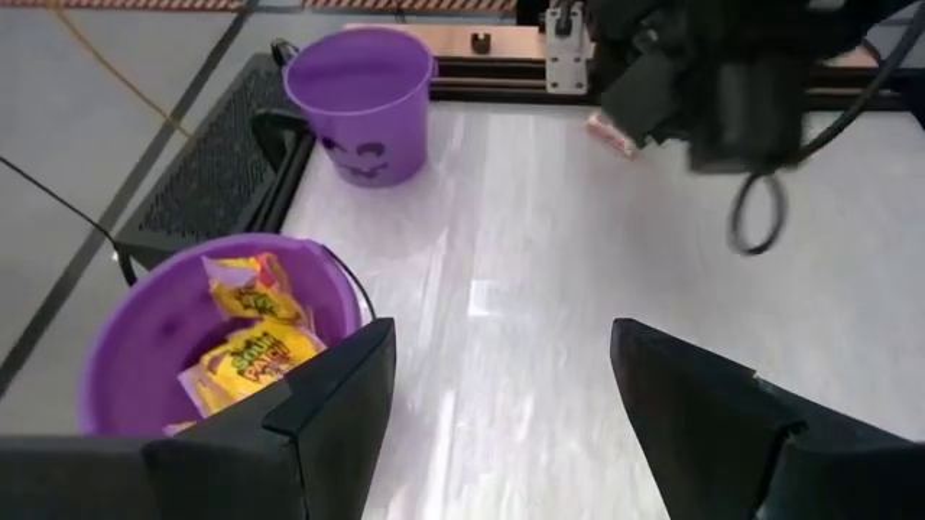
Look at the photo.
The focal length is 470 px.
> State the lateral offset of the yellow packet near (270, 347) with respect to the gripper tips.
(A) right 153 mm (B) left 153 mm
(B)
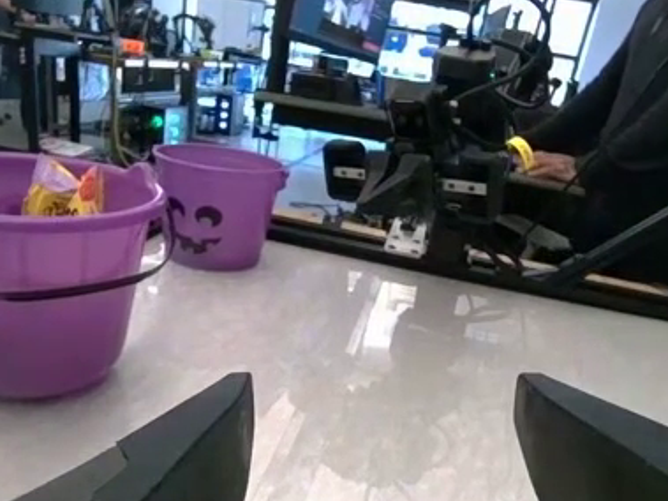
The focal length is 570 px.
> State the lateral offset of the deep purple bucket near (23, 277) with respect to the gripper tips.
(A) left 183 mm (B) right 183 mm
(A)
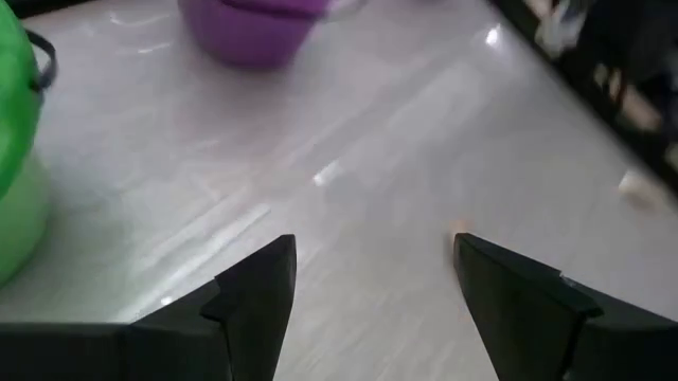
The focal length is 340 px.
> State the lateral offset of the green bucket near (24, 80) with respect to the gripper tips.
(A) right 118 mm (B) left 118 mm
(B)
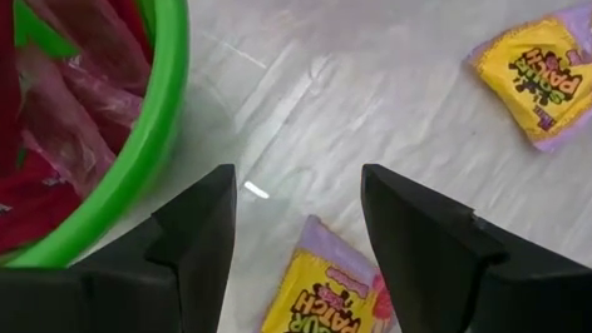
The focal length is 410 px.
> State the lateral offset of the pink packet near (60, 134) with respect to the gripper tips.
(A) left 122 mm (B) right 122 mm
(A)
